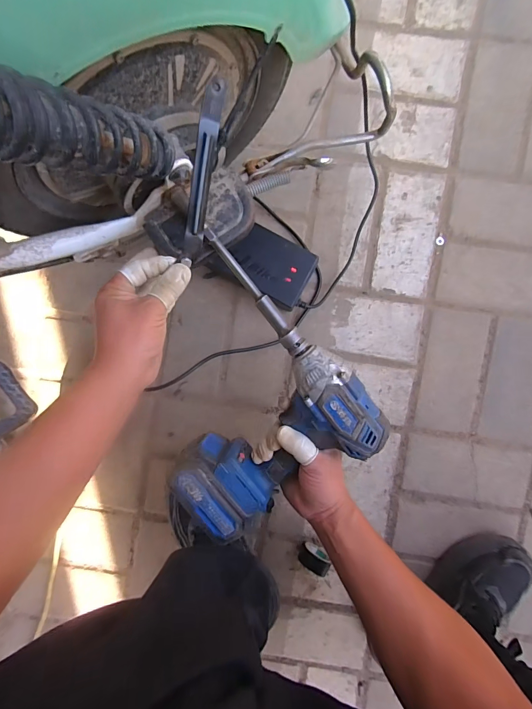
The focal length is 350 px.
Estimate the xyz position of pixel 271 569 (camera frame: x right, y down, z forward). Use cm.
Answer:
(0.9, 34.3, 56.5)

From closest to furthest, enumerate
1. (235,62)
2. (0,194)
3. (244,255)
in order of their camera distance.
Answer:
(0,194) < (235,62) < (244,255)

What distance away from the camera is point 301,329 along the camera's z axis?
548 mm

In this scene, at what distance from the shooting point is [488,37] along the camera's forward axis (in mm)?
522

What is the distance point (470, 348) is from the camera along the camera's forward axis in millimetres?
545

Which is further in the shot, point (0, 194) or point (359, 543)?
point (359, 543)

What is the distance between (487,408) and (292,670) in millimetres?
515

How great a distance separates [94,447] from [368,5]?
697 millimetres

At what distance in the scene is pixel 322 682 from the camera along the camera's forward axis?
22.37 inches

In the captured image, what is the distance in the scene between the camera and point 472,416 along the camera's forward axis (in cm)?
54.9

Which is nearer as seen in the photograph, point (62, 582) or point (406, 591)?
point (406, 591)

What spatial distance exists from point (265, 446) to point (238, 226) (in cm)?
24.2

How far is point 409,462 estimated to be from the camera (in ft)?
1.82

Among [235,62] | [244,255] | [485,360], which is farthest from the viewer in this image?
[485,360]

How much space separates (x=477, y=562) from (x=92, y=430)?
1.810ft

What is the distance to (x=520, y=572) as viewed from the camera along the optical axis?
50.3 centimetres

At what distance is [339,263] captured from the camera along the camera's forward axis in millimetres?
545

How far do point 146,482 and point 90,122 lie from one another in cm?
50.9

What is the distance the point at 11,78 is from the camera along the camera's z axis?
16.3 cm

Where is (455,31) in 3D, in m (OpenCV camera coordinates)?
(0.278, -0.473, 0.519)

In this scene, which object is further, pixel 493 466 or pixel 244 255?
pixel 493 466

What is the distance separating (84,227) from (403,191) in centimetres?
44.5

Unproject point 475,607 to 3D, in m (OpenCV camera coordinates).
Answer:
(0.281, 0.340, 0.476)
